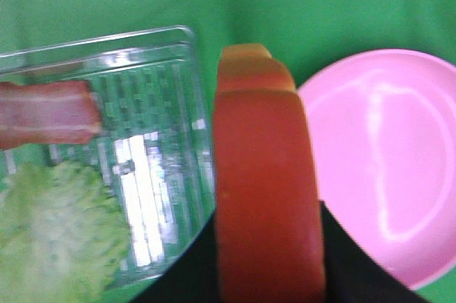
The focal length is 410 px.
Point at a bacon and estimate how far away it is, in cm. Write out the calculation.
Location: (56, 113)
Edge pixels: (49, 83), (50, 143)
Size in pixels = sqrt((50 - 49)^2 + (143 - 83)^2) = 60 px
Actual size ≈ 4.5 cm
Depth = focal length * actual size / size in pixels = 410 * 4.5 / 60 = 30.8 cm
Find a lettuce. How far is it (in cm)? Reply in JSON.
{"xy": [64, 229], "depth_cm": 31.3}
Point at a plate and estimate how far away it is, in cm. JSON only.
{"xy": [405, 130], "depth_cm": 36.8}
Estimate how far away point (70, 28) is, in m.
0.319
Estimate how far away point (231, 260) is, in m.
0.072
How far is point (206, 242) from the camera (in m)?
0.092
